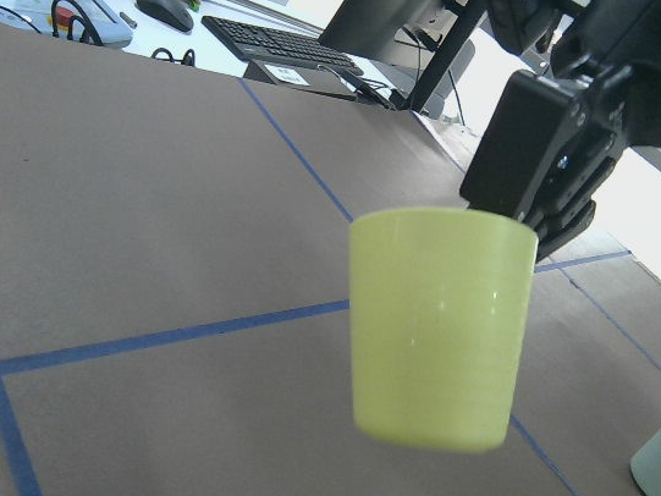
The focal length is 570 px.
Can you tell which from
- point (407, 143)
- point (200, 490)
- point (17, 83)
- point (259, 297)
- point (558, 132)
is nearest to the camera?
point (558, 132)

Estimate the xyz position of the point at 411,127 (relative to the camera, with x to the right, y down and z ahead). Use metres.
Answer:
(0.145, -0.217, 1.016)

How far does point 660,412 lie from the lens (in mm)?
706

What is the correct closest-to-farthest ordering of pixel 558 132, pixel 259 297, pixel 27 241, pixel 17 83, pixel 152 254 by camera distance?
pixel 558 132 → pixel 27 241 → pixel 152 254 → pixel 259 297 → pixel 17 83

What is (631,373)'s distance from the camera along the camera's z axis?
744 millimetres

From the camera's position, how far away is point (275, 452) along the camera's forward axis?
37.2cm

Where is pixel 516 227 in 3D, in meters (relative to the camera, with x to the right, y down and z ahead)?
(0.069, -0.008, 0.210)

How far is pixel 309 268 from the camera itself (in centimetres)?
54.3

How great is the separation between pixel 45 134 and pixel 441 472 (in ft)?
1.398

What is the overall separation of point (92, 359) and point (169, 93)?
385 mm

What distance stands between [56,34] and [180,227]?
0.435m

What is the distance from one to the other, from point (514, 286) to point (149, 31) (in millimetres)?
948

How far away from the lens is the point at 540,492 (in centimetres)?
47.8

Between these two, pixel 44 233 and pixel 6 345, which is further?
pixel 44 233

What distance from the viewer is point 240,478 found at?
345 mm

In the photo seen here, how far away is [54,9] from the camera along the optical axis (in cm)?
73.2

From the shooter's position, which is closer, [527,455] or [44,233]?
[44,233]

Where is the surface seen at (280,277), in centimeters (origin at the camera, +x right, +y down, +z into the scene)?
(-4.5, 2.7, 51.0)

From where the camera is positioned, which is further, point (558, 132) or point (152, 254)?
point (152, 254)

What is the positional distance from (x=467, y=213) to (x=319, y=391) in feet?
0.869

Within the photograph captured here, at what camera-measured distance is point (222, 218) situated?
530mm

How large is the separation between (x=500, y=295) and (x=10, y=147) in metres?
0.410

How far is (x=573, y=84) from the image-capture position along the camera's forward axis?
22.9cm
